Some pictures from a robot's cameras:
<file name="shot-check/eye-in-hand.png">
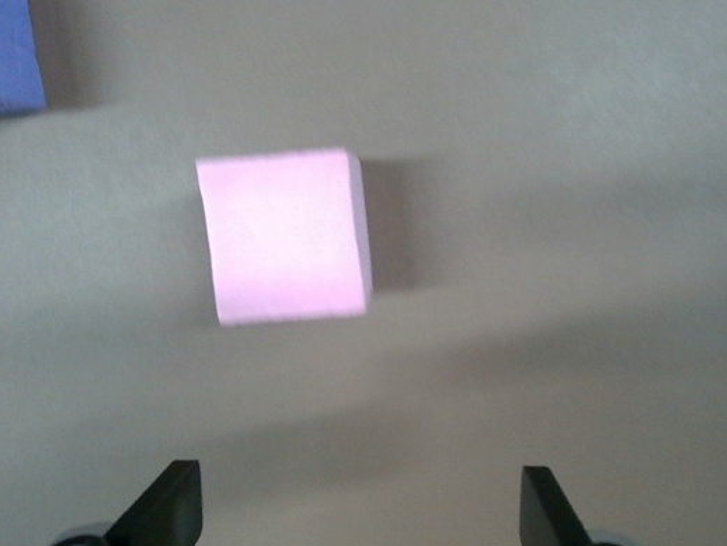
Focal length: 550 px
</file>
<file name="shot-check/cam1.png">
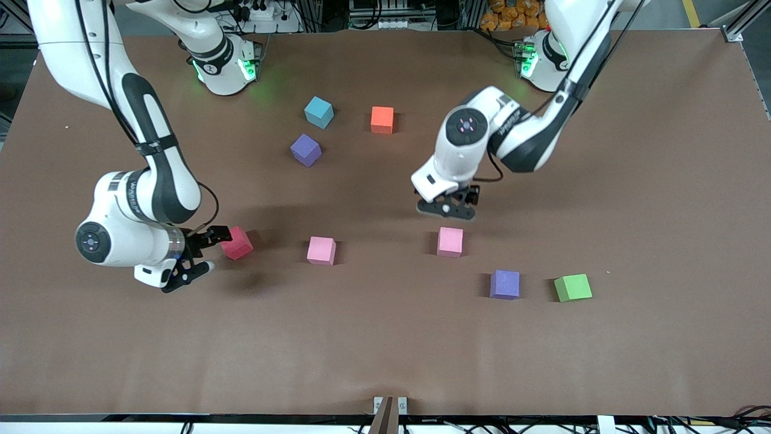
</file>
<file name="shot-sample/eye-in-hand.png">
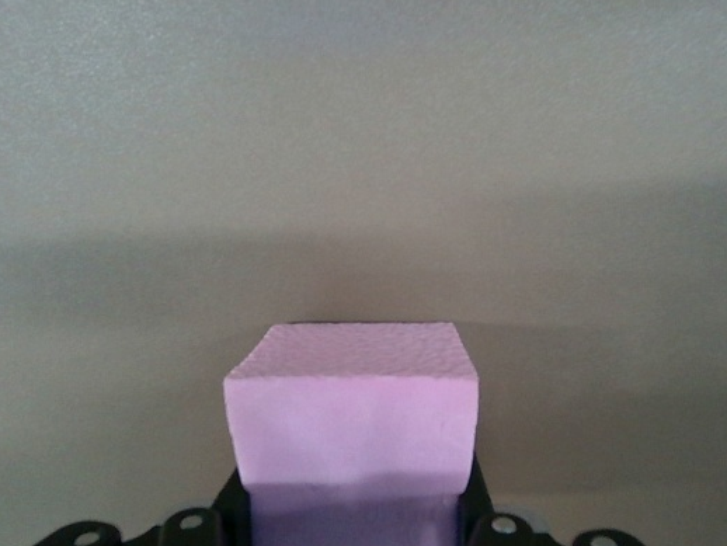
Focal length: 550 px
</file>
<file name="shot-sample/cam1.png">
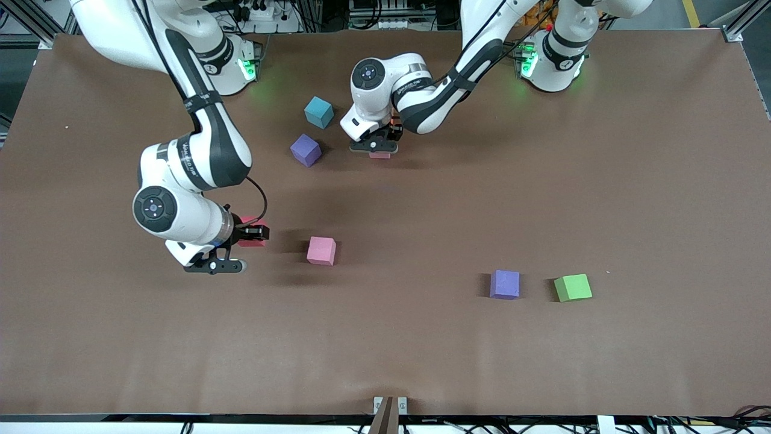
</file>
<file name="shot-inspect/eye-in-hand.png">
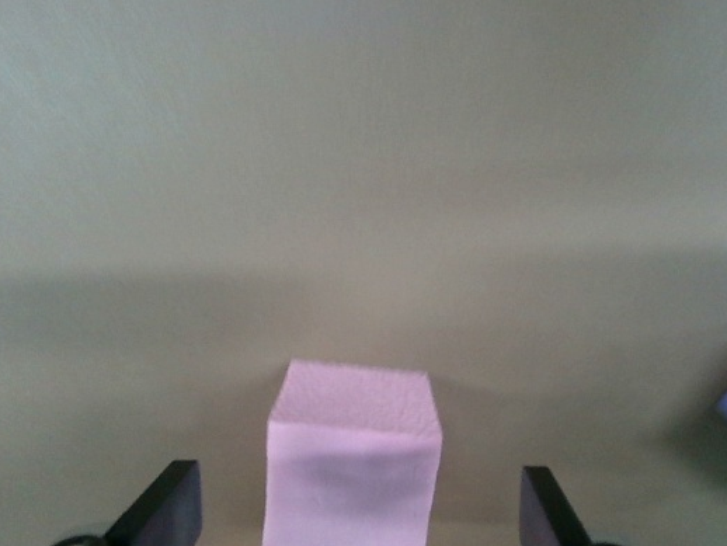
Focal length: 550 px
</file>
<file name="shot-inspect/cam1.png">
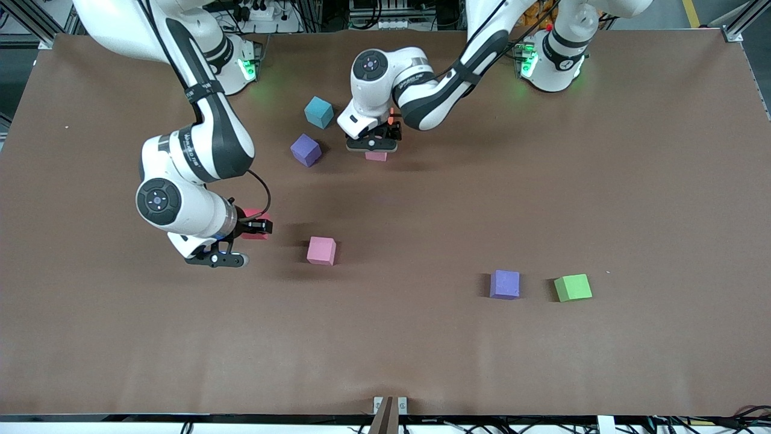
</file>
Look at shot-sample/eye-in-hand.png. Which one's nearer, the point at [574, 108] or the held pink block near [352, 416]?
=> The held pink block near [352, 416] is nearer.
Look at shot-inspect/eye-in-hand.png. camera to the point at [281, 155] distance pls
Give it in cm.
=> I'd estimate 21.3 cm.
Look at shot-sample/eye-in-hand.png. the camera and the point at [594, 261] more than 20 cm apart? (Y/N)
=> N
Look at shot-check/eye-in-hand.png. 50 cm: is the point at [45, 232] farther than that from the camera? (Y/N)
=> N
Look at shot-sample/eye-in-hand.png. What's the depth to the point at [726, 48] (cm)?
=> Estimated at 14.6 cm.
